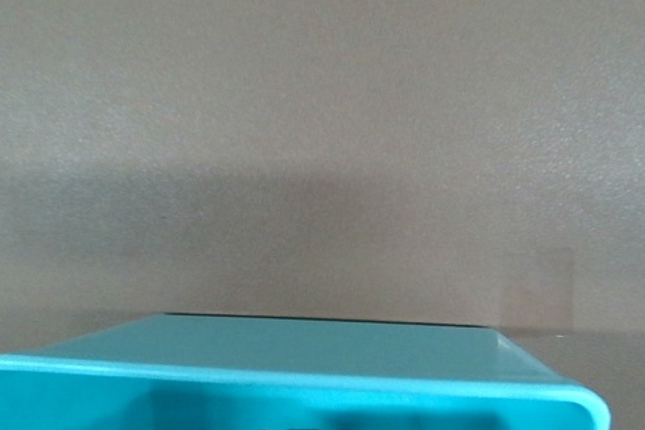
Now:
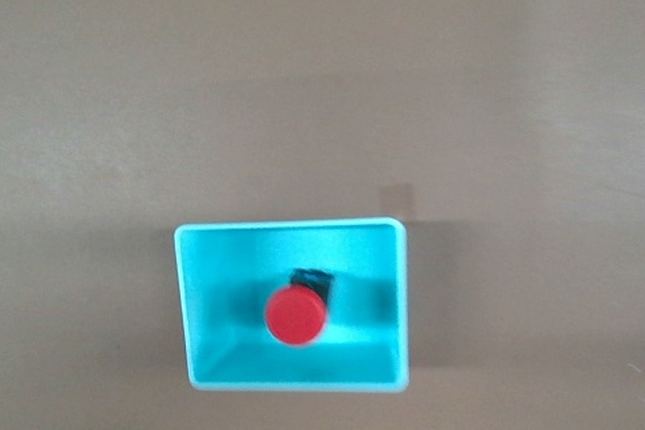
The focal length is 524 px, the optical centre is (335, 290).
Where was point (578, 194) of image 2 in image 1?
out of view
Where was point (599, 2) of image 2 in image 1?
out of view
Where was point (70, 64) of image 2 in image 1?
out of view
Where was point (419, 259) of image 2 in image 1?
hidden
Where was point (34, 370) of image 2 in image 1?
out of view
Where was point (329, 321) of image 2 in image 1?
out of view
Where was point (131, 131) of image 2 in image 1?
out of view
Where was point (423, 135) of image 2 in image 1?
[604, 156]
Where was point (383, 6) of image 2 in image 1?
out of view
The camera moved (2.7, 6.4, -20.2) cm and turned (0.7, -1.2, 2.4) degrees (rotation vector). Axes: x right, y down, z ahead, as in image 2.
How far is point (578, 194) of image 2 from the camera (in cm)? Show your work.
In image 1: out of view, so can't triangulate
Depth by eye ≈ 36.6 cm
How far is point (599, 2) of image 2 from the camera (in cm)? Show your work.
In image 1: out of view, so can't triangulate
Depth by eye ≈ 34.0 cm
